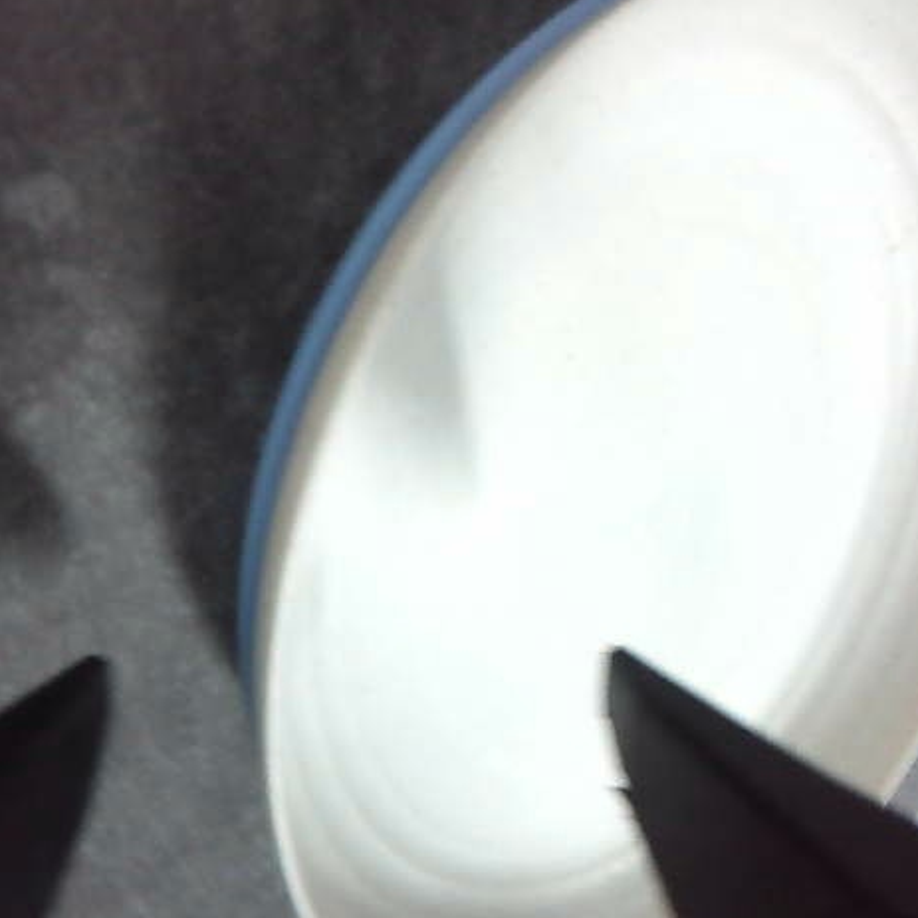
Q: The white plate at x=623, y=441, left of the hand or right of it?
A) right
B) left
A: A
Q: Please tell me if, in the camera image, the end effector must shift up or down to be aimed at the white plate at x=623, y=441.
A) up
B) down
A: A
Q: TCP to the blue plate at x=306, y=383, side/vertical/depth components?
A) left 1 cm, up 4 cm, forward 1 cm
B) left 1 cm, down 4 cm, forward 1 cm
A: A
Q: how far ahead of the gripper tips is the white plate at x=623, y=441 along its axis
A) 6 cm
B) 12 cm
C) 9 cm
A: A
